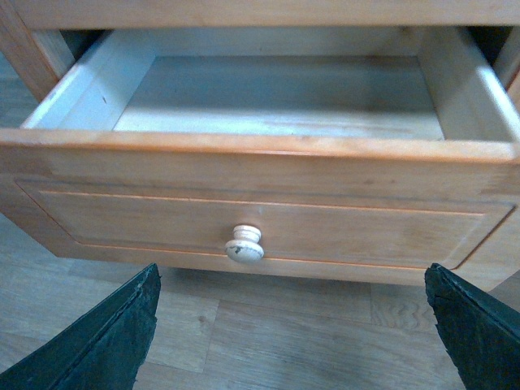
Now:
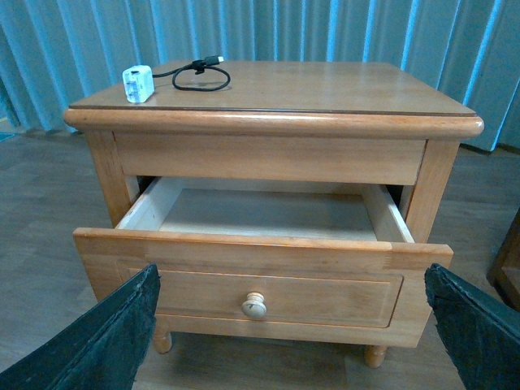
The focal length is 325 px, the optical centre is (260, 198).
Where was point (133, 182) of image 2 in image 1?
[57, 43]
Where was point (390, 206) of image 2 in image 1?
[481, 71]
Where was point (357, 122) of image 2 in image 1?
out of view
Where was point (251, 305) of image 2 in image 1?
[238, 249]
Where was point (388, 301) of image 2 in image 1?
[469, 239]
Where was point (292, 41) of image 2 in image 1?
out of view
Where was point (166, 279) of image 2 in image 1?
[104, 207]
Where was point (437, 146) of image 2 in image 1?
out of view
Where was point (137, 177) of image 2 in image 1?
[61, 34]
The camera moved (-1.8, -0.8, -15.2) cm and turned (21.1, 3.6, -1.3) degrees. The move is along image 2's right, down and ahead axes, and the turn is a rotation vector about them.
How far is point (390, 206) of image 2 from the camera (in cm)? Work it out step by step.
Same point in image 1: (481, 71)
Lens distortion: small
With the camera's turn undone = (481, 71) rotated by (-21.1, -3.6, 1.3) degrees = (441, 203)
Shift in x = 441 - 390 = 51 px
Pixels from centre = 441 - 260 = 181 px
Depth = (focal length × move right - pixels from centre × move ahead) / shift = (325 × (-1.8) - 181 × (-15.2)) / 51 = (-585 - (-2751.2)) / 51 = 2166.2 / 51 = 42.5 cm
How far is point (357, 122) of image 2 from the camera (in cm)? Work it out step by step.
Same point in image 1: out of view, so can't triangulate
Depth ≈ 35.1 cm
